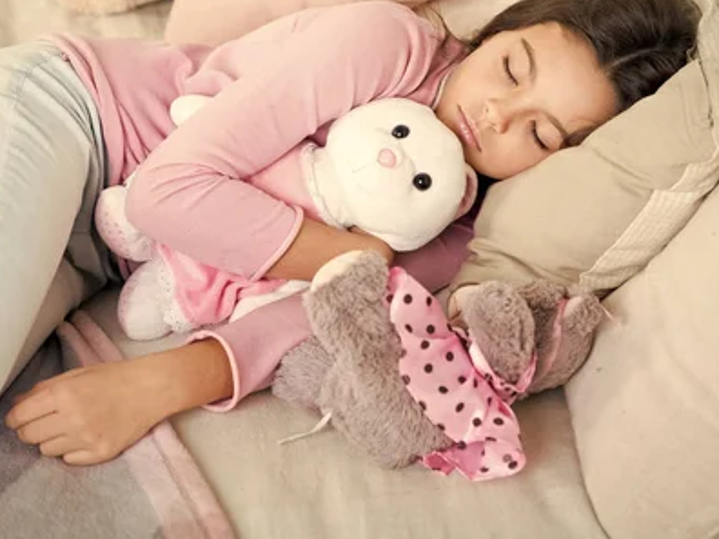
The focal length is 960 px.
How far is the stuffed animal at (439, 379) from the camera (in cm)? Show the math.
Edges: (303, 298), (591, 348)
Real size: about 29.1 cm
Size in pixels = sqrt((591 - 303)^2 + (348 - 298)^2) = 292 px
Distance from the camera = focal length * real size / size in pixels = 960 * 29.1 / 292 = 95.7 cm
